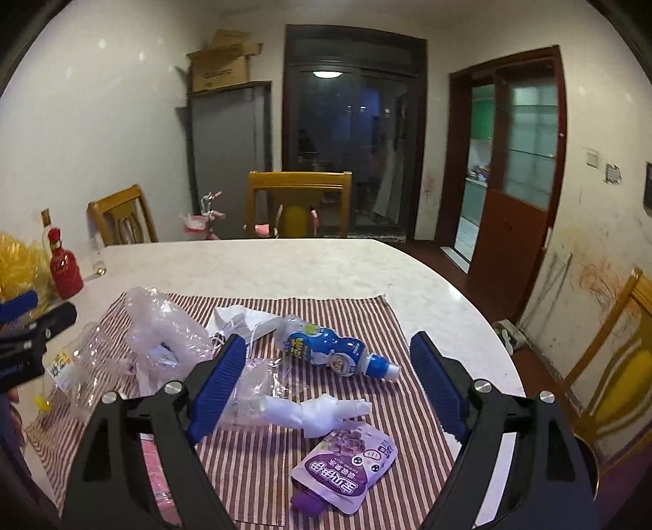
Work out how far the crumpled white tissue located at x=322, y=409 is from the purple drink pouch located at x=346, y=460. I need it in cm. 6.3 cm.
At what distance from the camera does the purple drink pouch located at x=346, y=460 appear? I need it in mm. 196 mm.
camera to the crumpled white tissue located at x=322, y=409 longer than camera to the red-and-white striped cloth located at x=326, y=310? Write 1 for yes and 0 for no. 0
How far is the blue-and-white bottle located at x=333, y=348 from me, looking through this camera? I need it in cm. 30.5 cm.
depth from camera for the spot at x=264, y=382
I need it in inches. 10.1 in.
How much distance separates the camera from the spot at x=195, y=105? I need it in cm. 137.6 cm.
